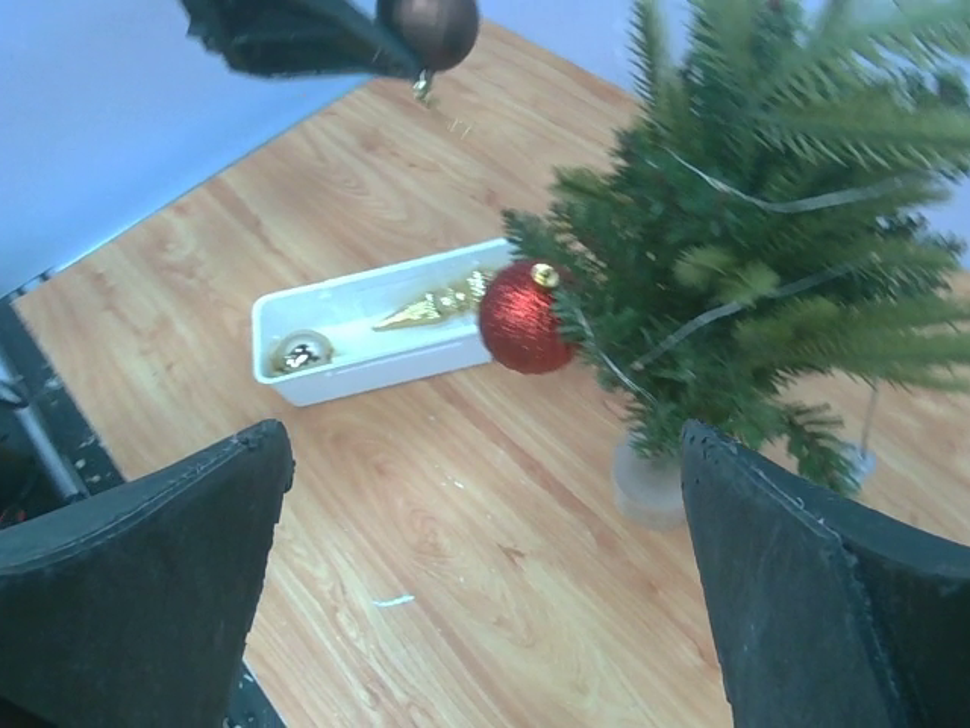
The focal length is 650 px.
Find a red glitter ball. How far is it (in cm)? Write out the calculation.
Location: (519, 325)
Opposite edges: (510, 266), (535, 374)
Size in pixels = sqrt((535 - 510)**2 + (374 - 266)**2) = 111 px
True size ~ 5.4 cm
Depth = focal length * true size / size in pixels = 650 * 5.4 / 111 = 31.6 cm
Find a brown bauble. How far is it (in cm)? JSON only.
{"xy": [452, 29], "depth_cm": 28.6}
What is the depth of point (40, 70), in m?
0.675
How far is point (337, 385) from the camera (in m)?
0.590
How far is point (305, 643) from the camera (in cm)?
49.7
